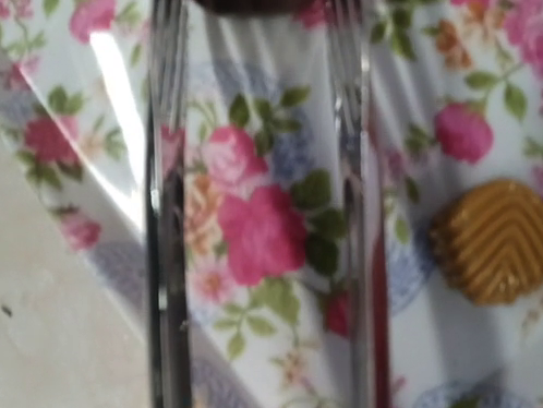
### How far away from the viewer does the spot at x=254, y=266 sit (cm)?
Close to 14.3 cm.

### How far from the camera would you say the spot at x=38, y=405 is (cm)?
15.4 cm.

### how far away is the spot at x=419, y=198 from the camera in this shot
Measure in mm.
Maybe 137 mm.

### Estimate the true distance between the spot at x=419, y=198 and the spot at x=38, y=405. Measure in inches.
approx 4.9 in

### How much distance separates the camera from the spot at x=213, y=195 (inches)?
5.7 in.

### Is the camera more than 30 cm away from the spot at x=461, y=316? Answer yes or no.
no

